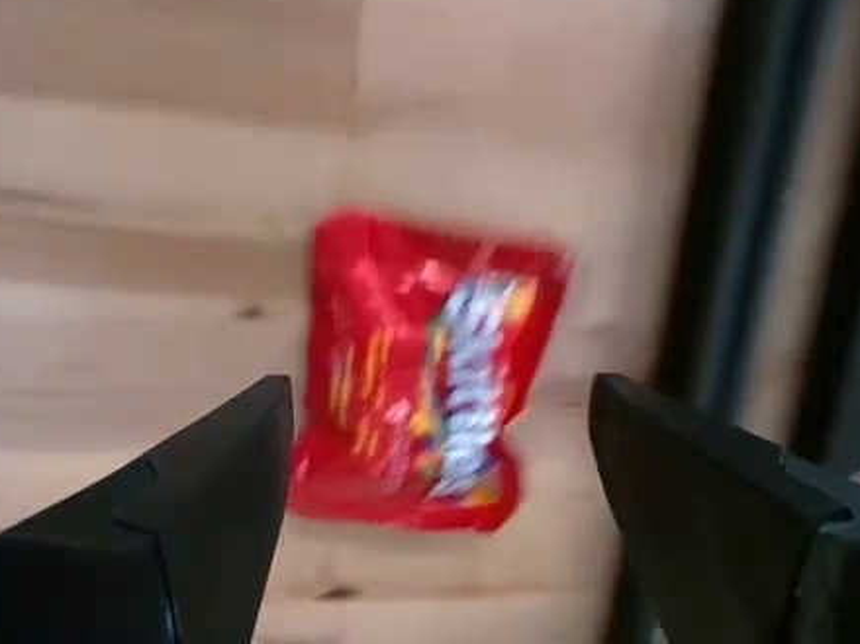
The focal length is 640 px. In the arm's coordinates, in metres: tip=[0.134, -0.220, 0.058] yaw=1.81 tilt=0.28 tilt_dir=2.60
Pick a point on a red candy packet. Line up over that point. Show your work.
Red candy packet: pixel (437, 302)
Where the gripper would land: (386, 325)
Gap right in the image ≈ 0.015 m
Gap up in the image ≈ 0.006 m
Image right, in the arm's axes = (cos(yaw), sin(yaw)) = (cos(1.81), sin(1.81)) = (-0.237, 0.972)
Image up, in the arm's axes = (-sin(yaw), cos(yaw)) = (-0.972, -0.237)
Move = gap right · image right + gap up · image up = 0.015 · (-0.237, 0.972) + 0.006 · (-0.972, -0.237) = (-0.009, 0.013) m
Goal = tip + move = (0.134, -0.220) + (-0.009, 0.013) = (0.125, -0.207) m
Distance to move = √((-0.009)² + 0.013²) = 0.016 m
Lined up already (within 0.02 m)? 0.016 < 0.02, so yes
